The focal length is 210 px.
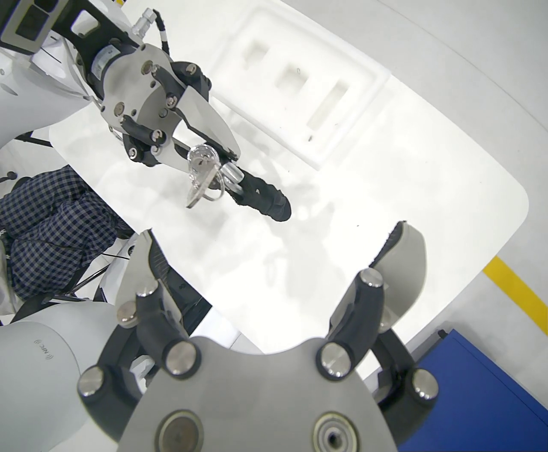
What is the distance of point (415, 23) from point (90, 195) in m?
1.559

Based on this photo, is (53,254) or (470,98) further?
(470,98)

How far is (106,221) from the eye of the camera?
2.197 feet

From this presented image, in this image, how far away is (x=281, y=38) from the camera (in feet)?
1.230

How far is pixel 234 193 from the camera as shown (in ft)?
0.529

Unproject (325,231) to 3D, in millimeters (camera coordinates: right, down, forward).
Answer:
(118, 26, 410)

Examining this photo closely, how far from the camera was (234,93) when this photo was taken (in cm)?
40.1

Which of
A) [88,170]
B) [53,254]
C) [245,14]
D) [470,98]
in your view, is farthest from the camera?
[470,98]

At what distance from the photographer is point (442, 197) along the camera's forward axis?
0.366m

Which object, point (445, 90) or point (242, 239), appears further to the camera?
point (445, 90)

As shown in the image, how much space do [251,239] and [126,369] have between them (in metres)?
0.371

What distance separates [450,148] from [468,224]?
0.484ft

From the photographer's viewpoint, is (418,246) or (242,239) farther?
(242,239)

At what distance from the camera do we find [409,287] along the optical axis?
6.9 cm

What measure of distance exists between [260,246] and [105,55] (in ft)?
1.183

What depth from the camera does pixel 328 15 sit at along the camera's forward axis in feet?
3.039

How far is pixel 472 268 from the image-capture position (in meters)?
0.364

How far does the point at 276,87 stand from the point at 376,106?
19.4cm

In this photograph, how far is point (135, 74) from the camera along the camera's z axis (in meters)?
0.155

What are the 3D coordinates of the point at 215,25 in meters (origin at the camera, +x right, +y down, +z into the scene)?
(-0.108, -0.419, 0.419)

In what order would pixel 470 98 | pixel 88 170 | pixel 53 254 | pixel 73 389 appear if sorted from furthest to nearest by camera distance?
pixel 470 98 → pixel 53 254 → pixel 88 170 → pixel 73 389

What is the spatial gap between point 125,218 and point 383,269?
564 millimetres

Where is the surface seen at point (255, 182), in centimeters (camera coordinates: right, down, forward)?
(-0.9, -3.0, 17.1)
